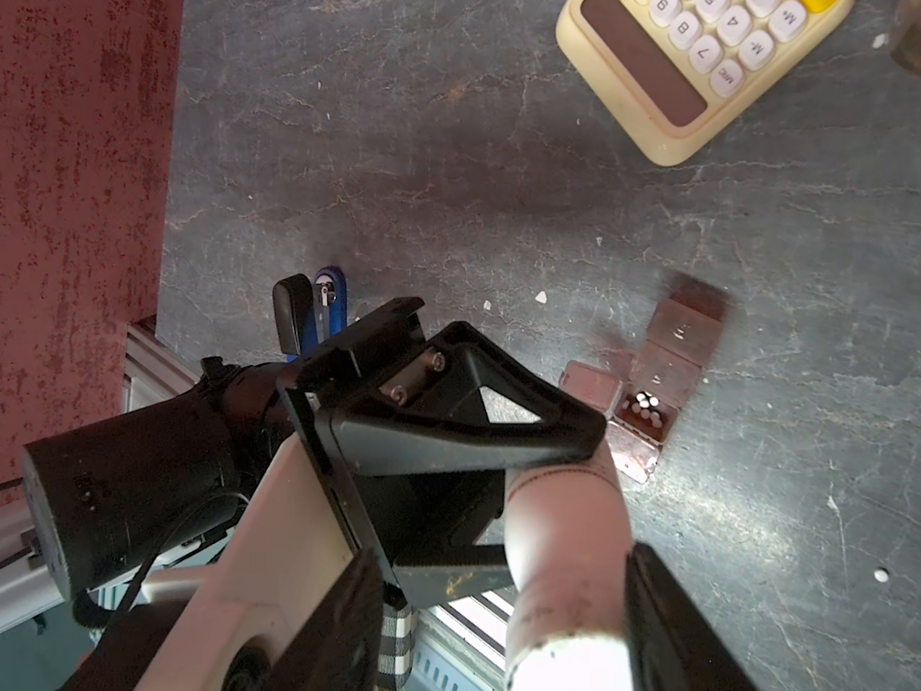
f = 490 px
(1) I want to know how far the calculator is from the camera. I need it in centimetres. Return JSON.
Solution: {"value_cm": 27.9}
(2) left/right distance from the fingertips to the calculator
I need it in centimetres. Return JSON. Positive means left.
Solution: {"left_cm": -12.6}
